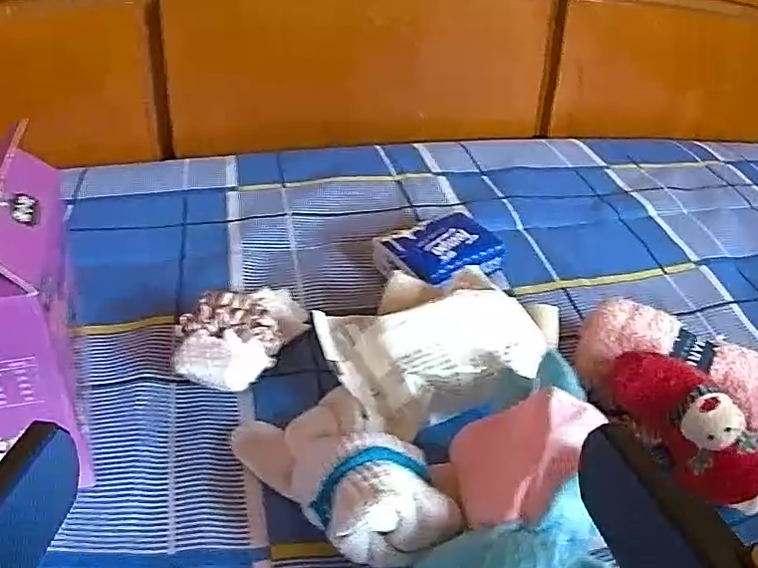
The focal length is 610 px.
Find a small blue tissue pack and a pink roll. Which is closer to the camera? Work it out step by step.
Small blue tissue pack: at (446, 246), depth ~ 39.1 cm
Pink roll: at (640, 336), depth ~ 30.1 cm
Compare the depths: 30.1 < 39.1
Closer to the camera: pink roll
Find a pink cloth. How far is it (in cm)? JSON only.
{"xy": [521, 445], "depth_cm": 21.6}
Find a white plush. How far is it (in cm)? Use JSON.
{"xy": [372, 485], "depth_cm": 21.0}
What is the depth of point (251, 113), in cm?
55.5
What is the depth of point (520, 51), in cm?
56.4
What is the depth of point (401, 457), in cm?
22.9
